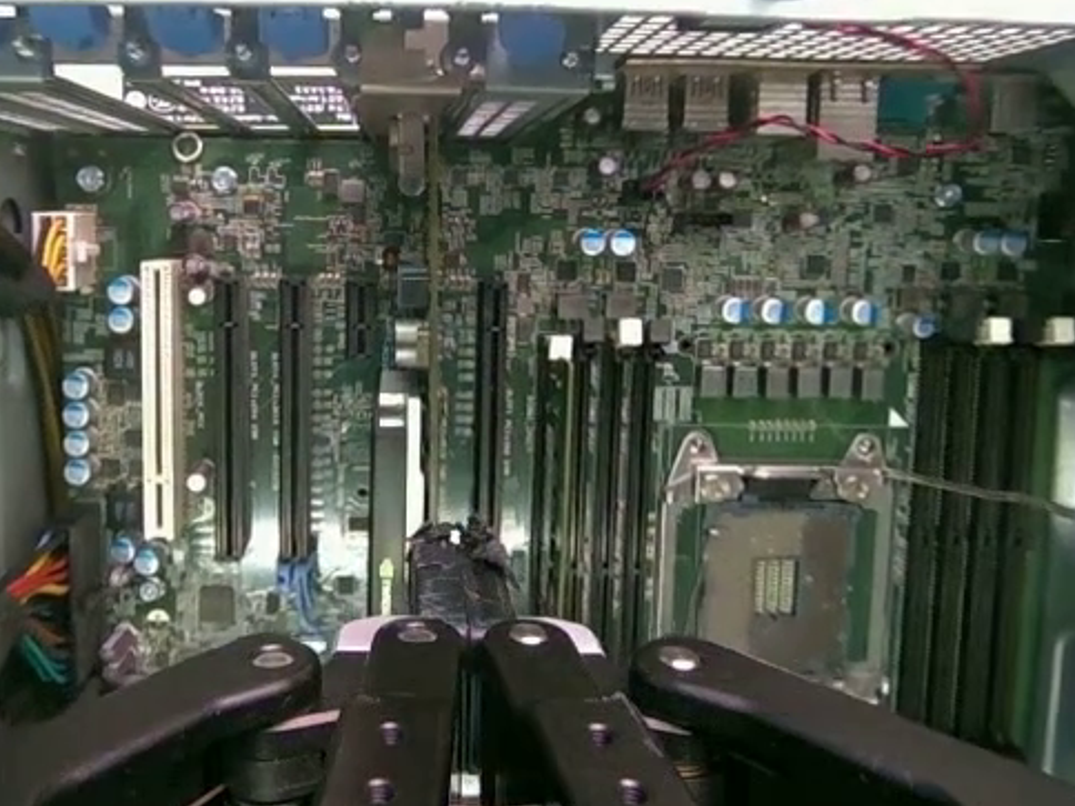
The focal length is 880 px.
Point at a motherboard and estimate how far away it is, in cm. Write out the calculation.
Position in the image: (329, 354)
Edge pixels: (66, 393), (921, 398)
Apparent span = √((921 - 66)² + (398 - 393)²) = 855 px
Actual span ≈ 27.2 cm
Distance from the camera = focal length · actual span / apparent span = 880 · 27.2 / 855 = 28.0 cm
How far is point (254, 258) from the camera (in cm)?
27.5
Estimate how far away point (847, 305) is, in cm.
27.6
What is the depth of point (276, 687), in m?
0.094
